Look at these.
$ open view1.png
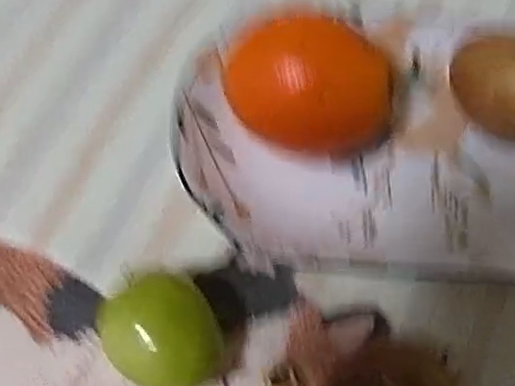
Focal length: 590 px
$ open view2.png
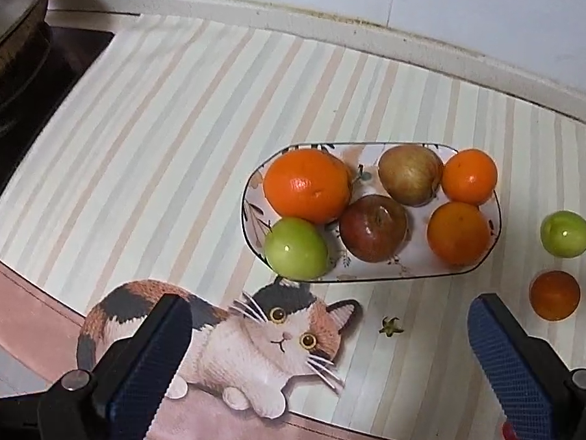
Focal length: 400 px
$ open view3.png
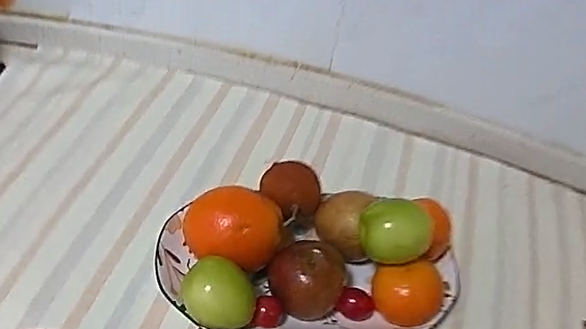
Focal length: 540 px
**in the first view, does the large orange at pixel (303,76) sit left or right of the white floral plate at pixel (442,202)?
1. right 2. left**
2

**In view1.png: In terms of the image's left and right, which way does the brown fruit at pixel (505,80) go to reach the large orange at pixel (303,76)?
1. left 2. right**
1

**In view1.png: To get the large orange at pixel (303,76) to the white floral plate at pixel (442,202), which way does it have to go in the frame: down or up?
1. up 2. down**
2

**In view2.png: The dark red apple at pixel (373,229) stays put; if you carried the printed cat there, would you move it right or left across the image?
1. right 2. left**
1

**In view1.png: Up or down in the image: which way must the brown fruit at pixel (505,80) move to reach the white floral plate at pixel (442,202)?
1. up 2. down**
2

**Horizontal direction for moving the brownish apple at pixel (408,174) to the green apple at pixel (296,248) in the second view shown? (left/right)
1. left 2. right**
1

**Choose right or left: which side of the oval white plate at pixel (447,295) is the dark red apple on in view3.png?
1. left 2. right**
1

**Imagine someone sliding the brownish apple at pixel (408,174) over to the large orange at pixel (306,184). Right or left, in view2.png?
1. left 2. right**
1

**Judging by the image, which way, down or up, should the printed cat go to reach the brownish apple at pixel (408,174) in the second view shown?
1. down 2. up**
2

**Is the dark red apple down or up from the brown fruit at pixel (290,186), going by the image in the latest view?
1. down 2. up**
1

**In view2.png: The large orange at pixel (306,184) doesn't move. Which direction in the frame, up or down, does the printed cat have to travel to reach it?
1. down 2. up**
2

